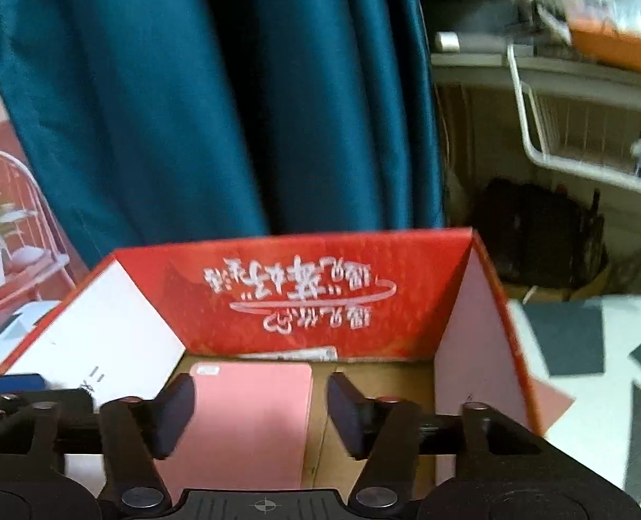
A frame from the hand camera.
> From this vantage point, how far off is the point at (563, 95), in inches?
13.3 in
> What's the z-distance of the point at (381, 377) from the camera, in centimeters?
31.4 cm
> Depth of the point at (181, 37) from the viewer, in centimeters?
27.8 cm
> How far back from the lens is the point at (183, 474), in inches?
9.3 in
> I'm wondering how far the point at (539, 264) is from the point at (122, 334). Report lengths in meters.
0.663 m
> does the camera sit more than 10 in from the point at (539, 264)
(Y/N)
Y
